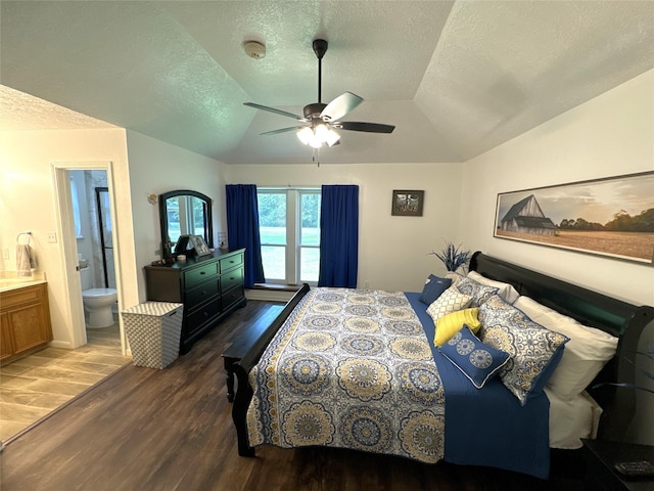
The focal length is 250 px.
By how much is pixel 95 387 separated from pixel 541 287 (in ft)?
13.1

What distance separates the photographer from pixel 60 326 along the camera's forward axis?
9.68 ft

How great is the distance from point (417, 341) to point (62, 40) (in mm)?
3210

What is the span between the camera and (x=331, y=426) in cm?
158

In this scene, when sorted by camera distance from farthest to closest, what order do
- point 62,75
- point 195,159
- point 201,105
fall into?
point 195,159 → point 201,105 → point 62,75

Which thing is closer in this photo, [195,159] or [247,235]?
[195,159]

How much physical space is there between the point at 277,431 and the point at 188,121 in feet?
10.4

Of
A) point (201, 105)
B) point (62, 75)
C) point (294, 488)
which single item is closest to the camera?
point (294, 488)

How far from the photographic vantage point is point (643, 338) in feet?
4.62

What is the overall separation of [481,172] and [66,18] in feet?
13.5

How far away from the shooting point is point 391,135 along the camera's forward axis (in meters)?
3.60

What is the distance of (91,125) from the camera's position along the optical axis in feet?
8.28

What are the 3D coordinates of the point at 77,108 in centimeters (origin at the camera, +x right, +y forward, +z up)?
(-215, 217, 117)

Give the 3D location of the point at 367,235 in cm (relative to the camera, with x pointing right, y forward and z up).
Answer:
(71, 442, 17)

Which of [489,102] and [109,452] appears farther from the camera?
[489,102]

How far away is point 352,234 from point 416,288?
1.46 metres

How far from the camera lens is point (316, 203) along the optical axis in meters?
4.68

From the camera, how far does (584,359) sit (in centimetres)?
141

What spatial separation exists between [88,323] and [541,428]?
5018 mm

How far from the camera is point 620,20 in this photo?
50.4 inches

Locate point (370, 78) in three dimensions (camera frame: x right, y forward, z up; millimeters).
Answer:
(420, 2438, 1614)

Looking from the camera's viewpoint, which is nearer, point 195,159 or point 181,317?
point 181,317

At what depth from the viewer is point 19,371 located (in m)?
2.53
